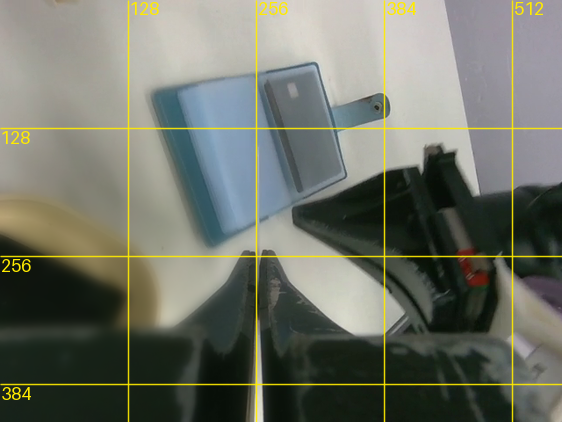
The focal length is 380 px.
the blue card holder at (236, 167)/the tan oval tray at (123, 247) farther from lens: the blue card holder
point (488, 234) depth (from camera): 0.183 m
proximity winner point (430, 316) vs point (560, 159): point (430, 316)
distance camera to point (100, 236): 0.176 m
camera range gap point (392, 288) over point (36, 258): 0.047 m
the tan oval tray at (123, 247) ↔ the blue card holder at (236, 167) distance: 0.103 m
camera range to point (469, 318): 0.182 m
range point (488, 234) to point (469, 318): 0.041 m
